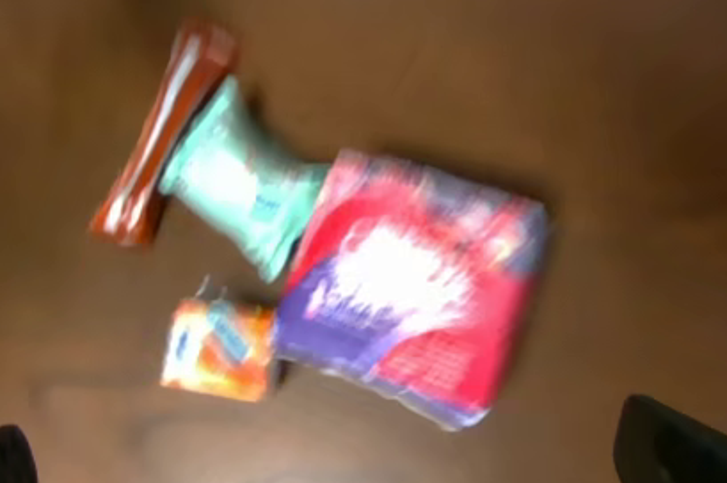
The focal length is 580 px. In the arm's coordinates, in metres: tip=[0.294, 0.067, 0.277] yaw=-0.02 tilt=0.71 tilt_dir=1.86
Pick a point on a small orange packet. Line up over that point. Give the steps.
Small orange packet: pixel (219, 363)
Where the gripper would land: (417, 413)
Gap right in the image ≈ -0.126 m
Gap up in the image ≈ 0.027 m
Image right, in the arm's axes = (cos(yaw), sin(yaw)) = (cos(-0.02), sin(-0.02)) = (1.000, -0.020)
Image up, in the arm's axes = (-sin(yaw), cos(yaw)) = (0.020, 1.000)
Move = gap right × image right + gap up × image up = -0.126 × (1.000, -0.020) + 0.027 × (0.020, 1.000) = (-0.125, 0.030) m
New position = tip + move = (0.294, 0.067) + (-0.125, 0.030) = (0.169, 0.097) m
Distance to move = √((-0.125)² + 0.030²) = 0.129 m
Lined up before the move (within 0.02 m)? 0.129 ≥ 0.02, so no
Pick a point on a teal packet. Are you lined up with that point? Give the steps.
Teal packet: pixel (235, 178)
Where the gripper would land: (417, 413)
Gap right in the image ≈ -0.113 m
Gap up in the image ≈ 0.147 m
Image right, in the arm's axes = (cos(yaw), sin(yaw)) = (cos(-0.02), sin(-0.02)) = (1.000, -0.020)
Image up, in the arm's axes = (-sin(yaw), cos(yaw)) = (0.020, 1.000)
Move = gap right × image right + gap up × image up = -0.113 × (1.000, -0.020) + 0.147 × (0.020, 1.000) = (-0.110, 0.149) m
New position = tip + move = (0.294, 0.067) + (-0.110, 0.149) = (0.184, 0.216) m
Distance to move = √((-0.110)² + 0.149²) = 0.185 m
Lined up (within 0.02 m)? 0.185 ≥ 0.02, so no
